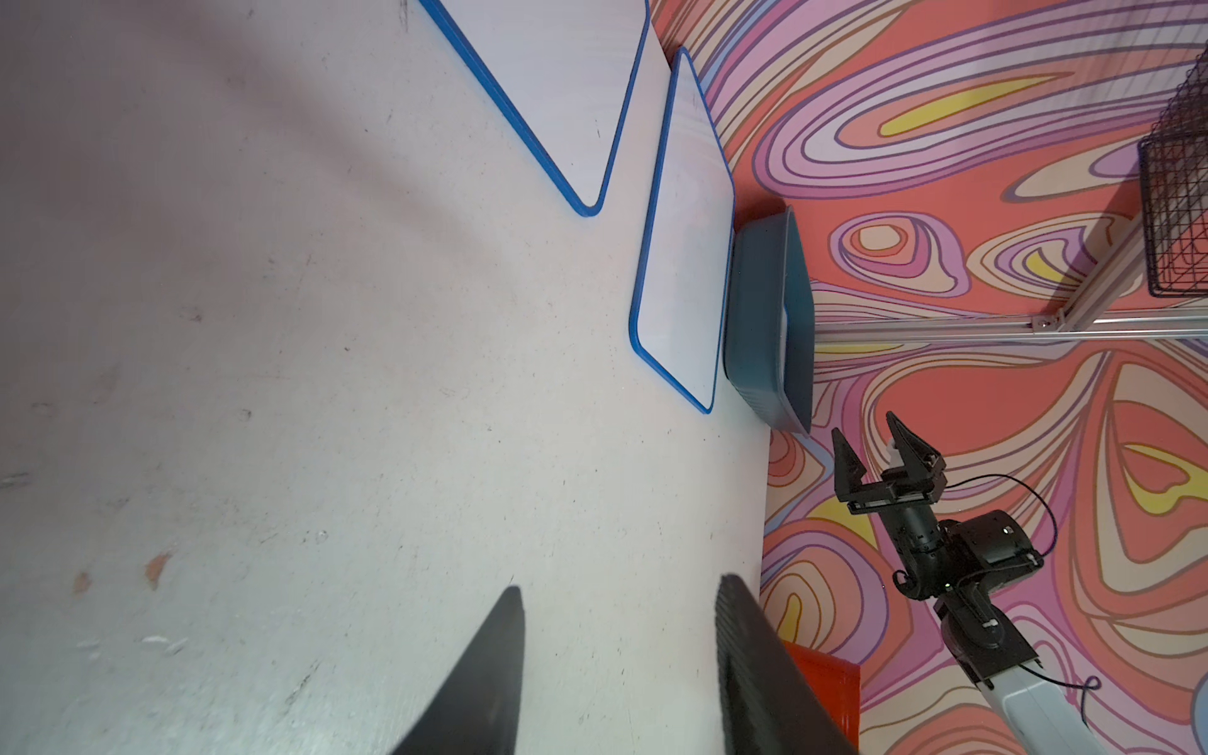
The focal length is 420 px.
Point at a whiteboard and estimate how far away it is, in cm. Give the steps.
Location: (677, 310)
Opposite edges: (669, 382), (701, 92)
Apparent size = √((701 − 669)² + (382 − 92)²) = 292 px
True size ≈ 30.4 cm
Distance from the camera = focal length × true size ÷ apparent size = 420 × 30.4 ÷ 292 = 43.7 cm
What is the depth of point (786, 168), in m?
0.533
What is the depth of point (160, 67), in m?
0.109
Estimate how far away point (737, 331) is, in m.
0.528
